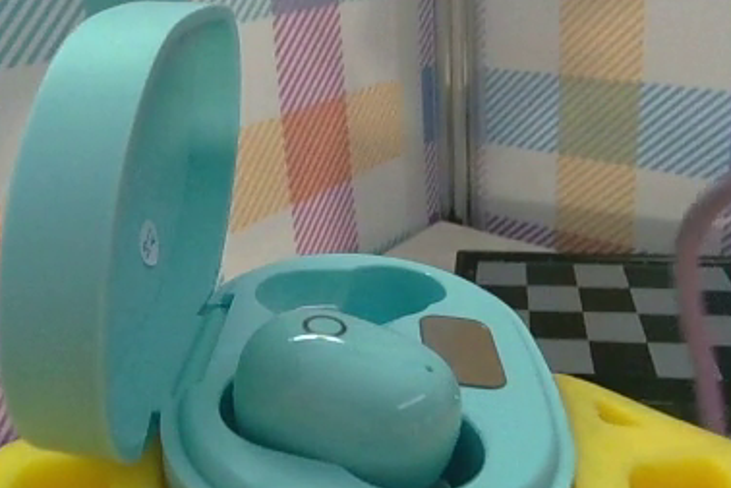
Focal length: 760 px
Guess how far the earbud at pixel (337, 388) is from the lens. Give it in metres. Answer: 0.063
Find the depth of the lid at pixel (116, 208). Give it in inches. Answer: 2.1
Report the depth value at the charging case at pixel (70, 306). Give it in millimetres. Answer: 55
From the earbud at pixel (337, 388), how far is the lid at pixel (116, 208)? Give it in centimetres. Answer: 2.4
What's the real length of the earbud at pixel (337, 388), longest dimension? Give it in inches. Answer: 0.8
